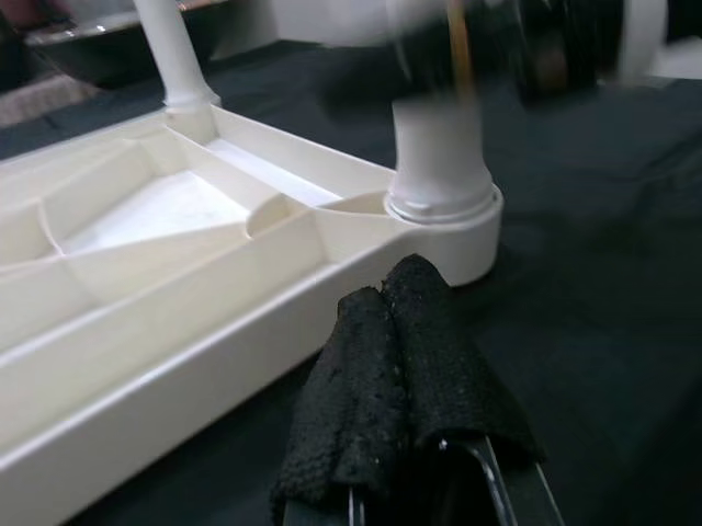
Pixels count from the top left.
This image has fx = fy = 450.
Range to pixel (443, 19)? 15.2 centimetres
What is the true 3D distance from pixel (589, 205) to pixel (310, 159)? 18.7 centimetres
In three-dimensional space, how far apart are pixel (376, 454) and pixel (87, 241)? 33.8 centimetres
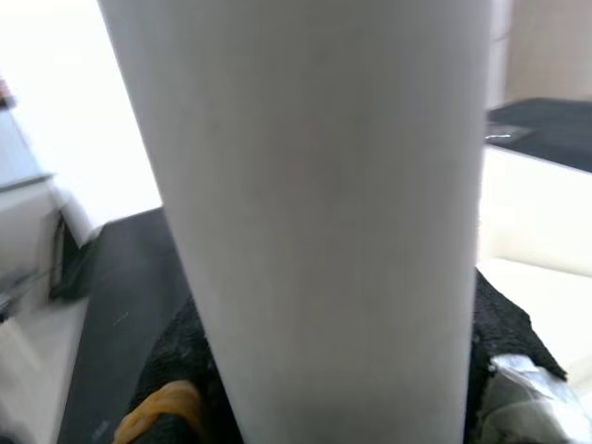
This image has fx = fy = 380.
Range to pixel (527, 257)? 32.3 centimetres
What is the true 3D distance from pixel (236, 65) to pixel (527, 257)? 35.0 centimetres
In three-dimensional space, how far apart are pixel (510, 258) and pixel (358, 393)? 32.3 centimetres
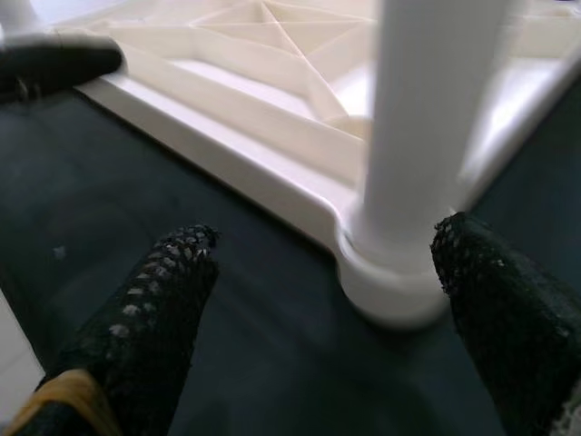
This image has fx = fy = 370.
Range to pixel (524, 331)? 6.3 centimetres
What is the true 3D distance from pixel (351, 354) to pixel (262, 328)? 4.3 centimetres
In three-dimensional space, how far apart are pixel (536, 387) and pixel (462, 304)? 2.4 centimetres
